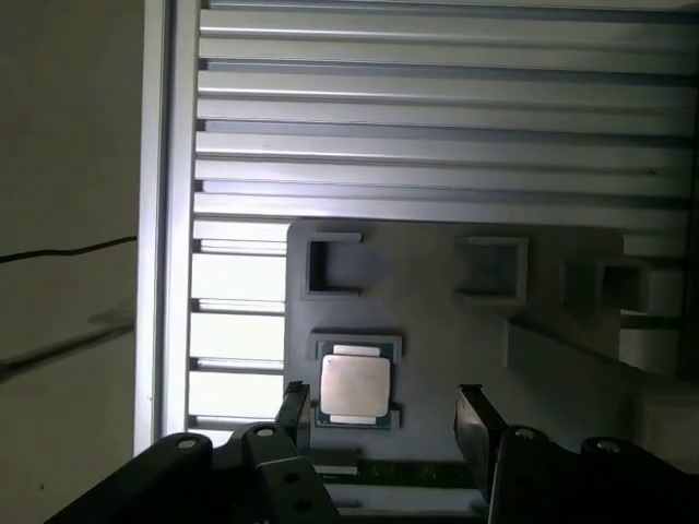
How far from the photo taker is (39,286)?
3.679 ft

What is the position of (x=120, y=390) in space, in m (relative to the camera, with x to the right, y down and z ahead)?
(-0.606, 0.324, 1.129)

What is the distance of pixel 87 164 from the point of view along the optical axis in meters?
1.114

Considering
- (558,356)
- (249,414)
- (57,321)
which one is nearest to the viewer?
(558,356)

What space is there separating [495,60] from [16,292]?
130.2 centimetres

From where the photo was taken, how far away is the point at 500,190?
281 millimetres

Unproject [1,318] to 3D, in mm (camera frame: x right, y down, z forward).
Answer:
(-919, 134, 1124)

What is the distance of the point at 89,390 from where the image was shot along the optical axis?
1.132 m

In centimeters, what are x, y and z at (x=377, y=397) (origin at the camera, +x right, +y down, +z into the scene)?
(1.6, 8.0, 26.6)

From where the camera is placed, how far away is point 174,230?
0.285 meters

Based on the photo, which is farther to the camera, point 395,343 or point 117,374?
point 117,374

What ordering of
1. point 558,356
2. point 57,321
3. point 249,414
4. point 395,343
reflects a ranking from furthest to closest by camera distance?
point 57,321 > point 249,414 > point 395,343 > point 558,356

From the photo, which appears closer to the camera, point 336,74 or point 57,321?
point 336,74

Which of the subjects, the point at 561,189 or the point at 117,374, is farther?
the point at 117,374

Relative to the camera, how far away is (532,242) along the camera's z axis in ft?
0.911

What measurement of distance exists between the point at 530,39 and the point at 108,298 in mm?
1148

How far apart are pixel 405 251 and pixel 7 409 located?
1.343 m

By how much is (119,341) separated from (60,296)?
0.195m

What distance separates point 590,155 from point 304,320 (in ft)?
0.705

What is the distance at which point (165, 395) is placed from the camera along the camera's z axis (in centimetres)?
29.1

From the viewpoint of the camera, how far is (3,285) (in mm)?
1121

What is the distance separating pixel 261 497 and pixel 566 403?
15.4cm

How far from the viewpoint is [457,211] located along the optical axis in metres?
0.281
